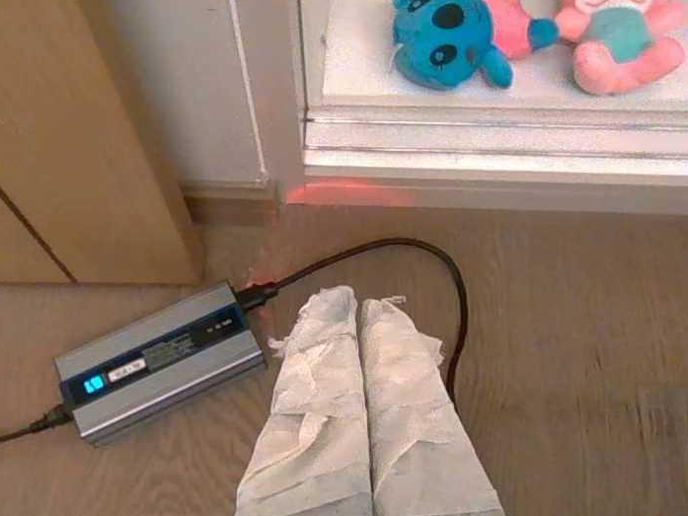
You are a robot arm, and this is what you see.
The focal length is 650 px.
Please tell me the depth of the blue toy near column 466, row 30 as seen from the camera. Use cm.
Around 75.9 centimeters.
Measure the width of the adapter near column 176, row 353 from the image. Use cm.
The adapter near column 176, row 353: about 11.1 centimeters.
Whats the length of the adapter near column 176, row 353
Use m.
That's around 0.225 meters.
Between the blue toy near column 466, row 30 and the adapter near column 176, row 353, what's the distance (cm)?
approx 51.3 centimeters
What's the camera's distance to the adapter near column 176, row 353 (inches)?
That's 29.6 inches.
